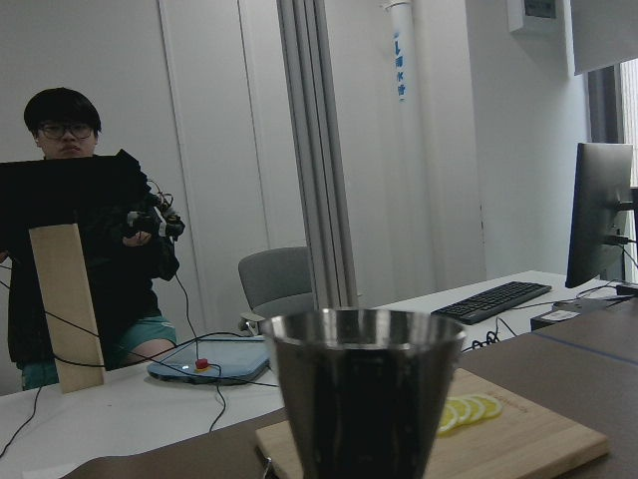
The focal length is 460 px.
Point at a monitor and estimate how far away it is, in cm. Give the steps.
Pixel: (603, 200)
Endpoints: (597, 275), (609, 144)
Span in the image = √((609 - 597)² + (275 - 144)²) = 132 px
Physical span ≈ 31.4 cm
Depth = focal length · physical span / span in the image = 460 · 31.4 / 132 = 109.4 cm
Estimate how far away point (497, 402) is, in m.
0.59
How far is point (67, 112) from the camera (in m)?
1.37
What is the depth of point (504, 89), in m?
2.51
